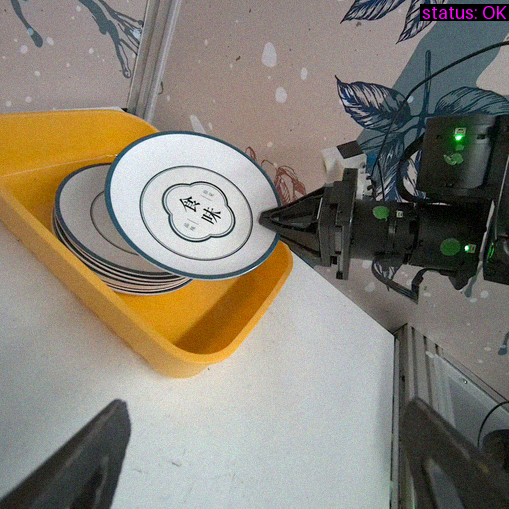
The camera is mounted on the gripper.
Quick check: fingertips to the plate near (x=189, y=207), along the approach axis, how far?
22.9 cm from the fingertips.

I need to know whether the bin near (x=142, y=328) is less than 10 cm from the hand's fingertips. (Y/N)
N

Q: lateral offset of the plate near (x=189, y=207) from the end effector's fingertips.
For the plate near (x=189, y=207): 7.6 cm to the left.

